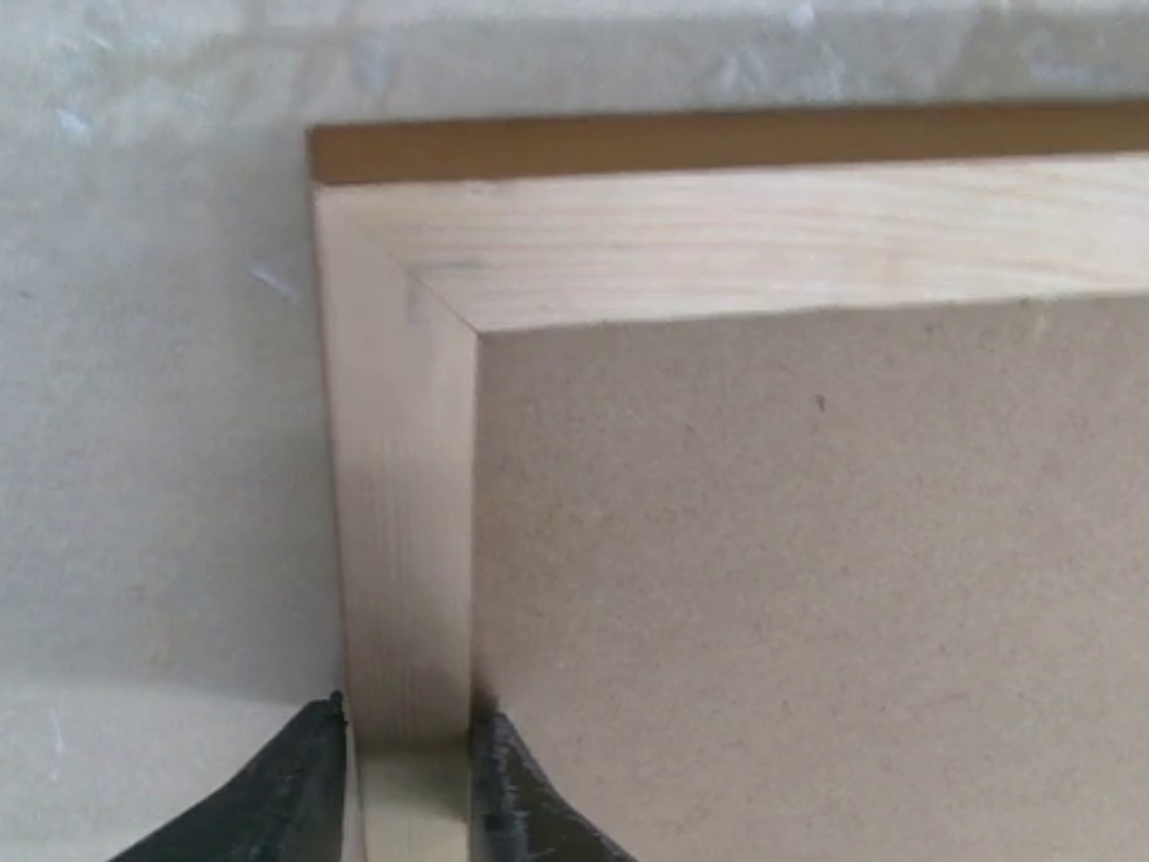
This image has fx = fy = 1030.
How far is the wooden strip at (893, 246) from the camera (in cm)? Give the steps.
Real span ~ 1.5 cm
Edges: (890, 166), (896, 304)
Apparent span = sqrt((896 - 890)**2 + (304 - 166)**2) = 138 px
Depth = focal length * real span / apparent span = 1030 * 1.5 / 138 = 11.2 cm
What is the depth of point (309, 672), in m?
0.15
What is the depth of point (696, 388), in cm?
12.4
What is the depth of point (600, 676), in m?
0.15
